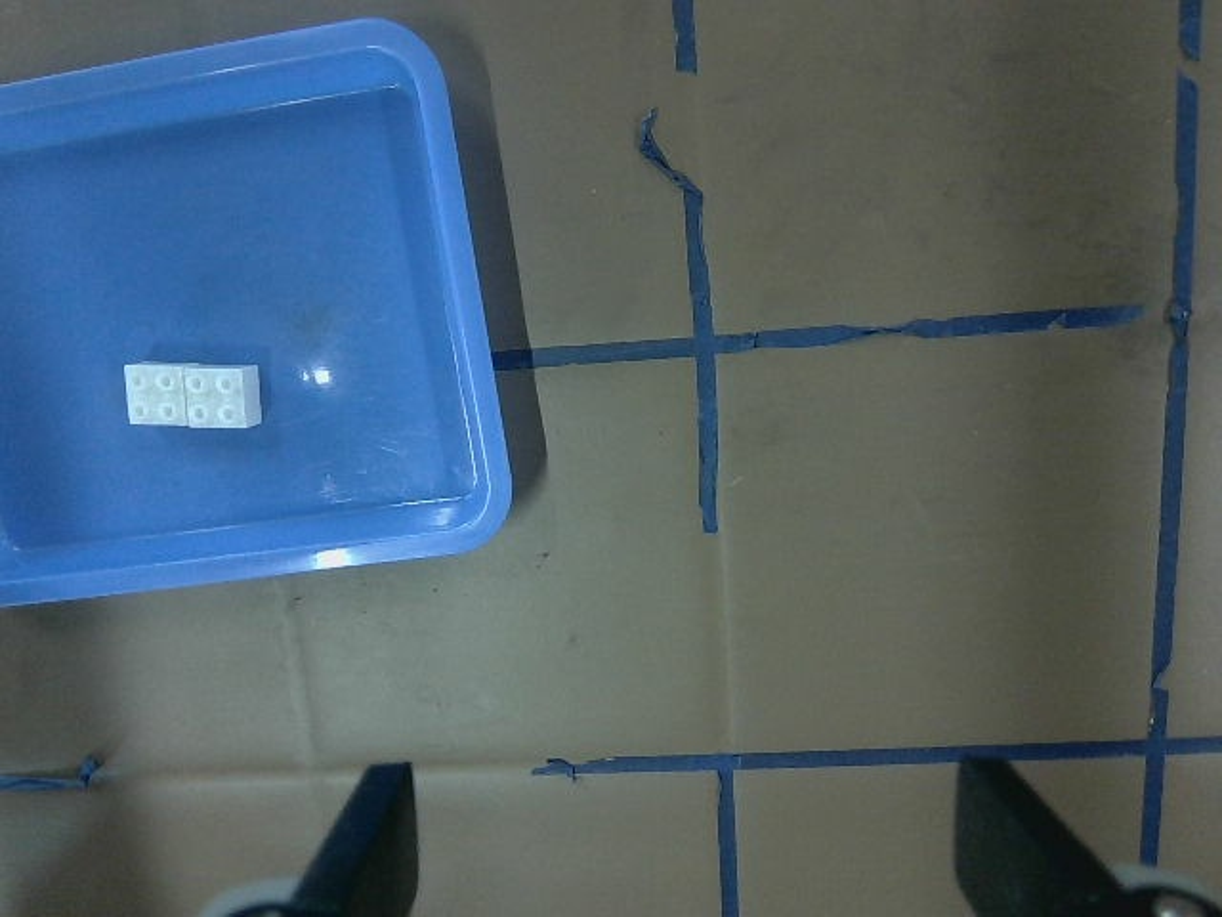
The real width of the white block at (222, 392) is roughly 4 cm.
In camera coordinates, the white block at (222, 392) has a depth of 47 cm.
